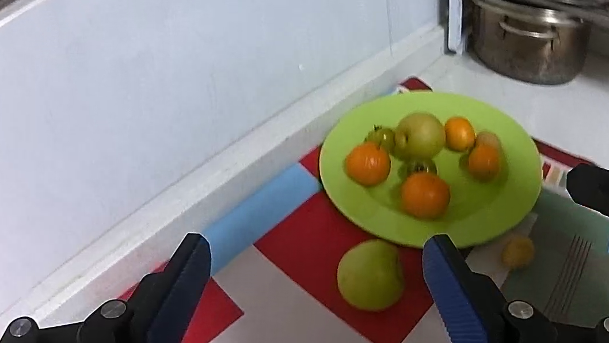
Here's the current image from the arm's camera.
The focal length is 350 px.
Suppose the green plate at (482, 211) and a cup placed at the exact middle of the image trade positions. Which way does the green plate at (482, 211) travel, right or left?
left
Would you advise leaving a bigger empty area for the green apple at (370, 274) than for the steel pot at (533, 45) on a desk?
no
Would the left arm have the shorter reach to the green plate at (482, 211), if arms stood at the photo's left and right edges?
no
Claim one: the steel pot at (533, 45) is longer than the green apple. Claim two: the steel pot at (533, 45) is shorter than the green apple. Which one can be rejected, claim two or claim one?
claim two
